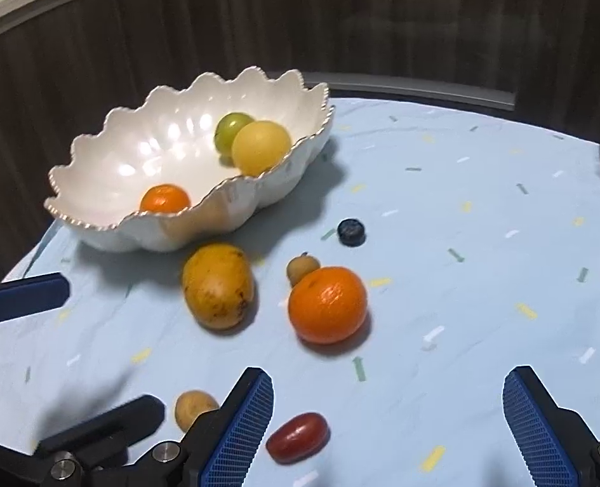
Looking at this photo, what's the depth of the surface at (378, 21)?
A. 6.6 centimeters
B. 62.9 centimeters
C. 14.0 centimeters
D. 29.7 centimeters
B.
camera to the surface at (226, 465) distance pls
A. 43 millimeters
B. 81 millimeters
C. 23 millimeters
B.
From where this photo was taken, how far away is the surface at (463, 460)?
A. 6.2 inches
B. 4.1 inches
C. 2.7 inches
A.
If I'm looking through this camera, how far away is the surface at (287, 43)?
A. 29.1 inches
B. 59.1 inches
A.
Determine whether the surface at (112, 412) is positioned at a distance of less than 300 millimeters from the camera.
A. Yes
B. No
A.
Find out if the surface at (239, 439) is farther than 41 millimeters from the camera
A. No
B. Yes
B.
